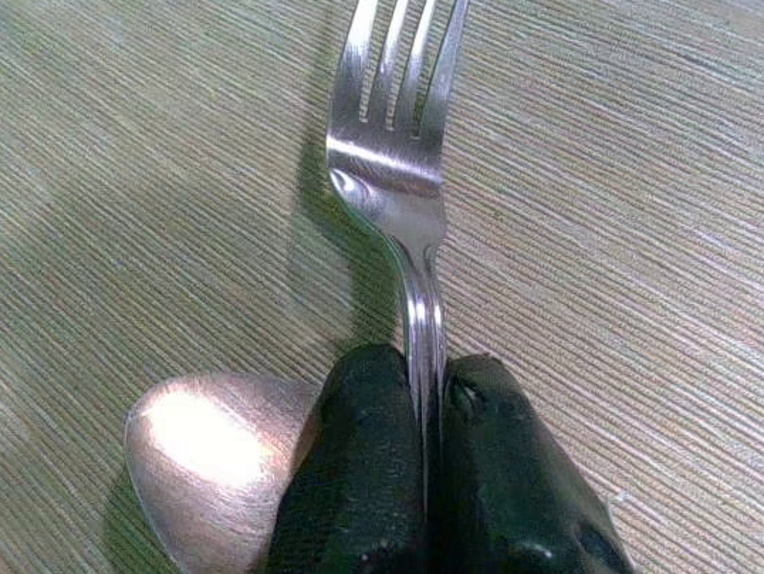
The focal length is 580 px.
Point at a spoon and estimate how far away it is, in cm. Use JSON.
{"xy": [208, 476], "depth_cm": 9.4}
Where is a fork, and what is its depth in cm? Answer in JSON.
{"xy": [399, 156], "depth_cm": 12.0}
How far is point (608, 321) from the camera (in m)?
0.11
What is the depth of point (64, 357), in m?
0.13
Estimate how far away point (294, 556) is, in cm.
6.0
